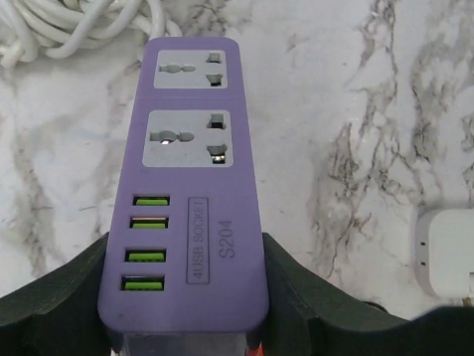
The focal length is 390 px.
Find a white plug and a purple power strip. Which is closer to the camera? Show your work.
White plug: pixel (466, 248), depth ≈ 24.3 cm
Purple power strip: pixel (199, 314), depth ≈ 10.5 cm
Comparison: 10.5 < 24.3
Closer: purple power strip
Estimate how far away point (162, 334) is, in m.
0.10
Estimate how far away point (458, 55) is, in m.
0.27
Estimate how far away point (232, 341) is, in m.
0.11
